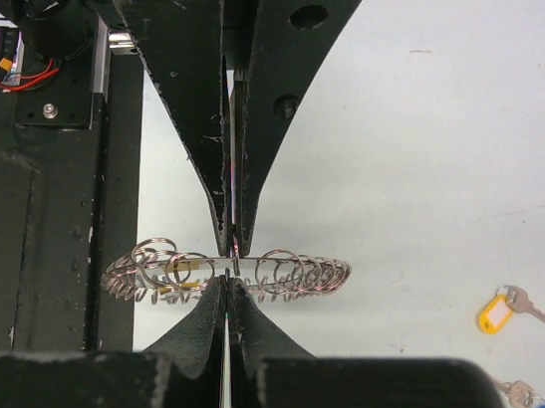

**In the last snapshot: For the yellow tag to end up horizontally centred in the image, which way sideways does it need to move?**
Left

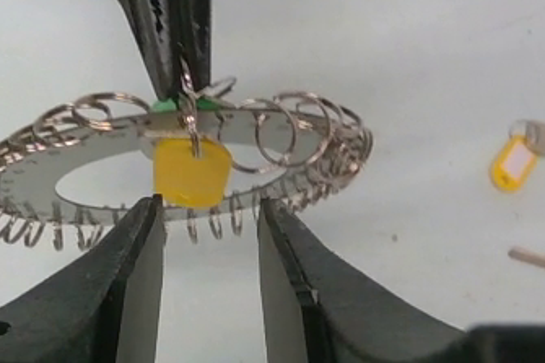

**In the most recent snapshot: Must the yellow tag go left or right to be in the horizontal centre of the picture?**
Right

